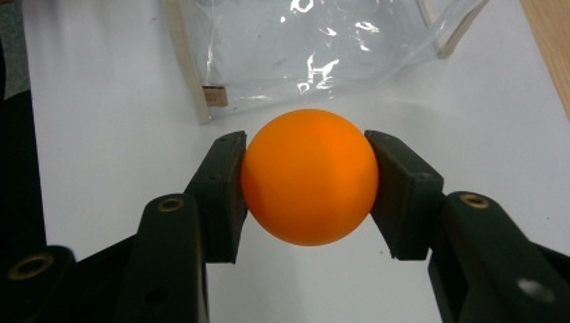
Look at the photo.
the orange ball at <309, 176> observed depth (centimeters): 8.3
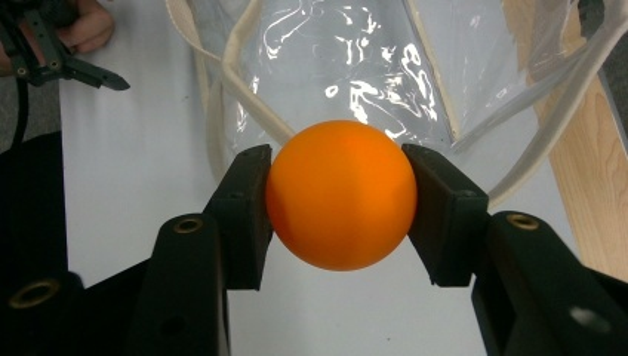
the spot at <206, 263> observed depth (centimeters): 6.1
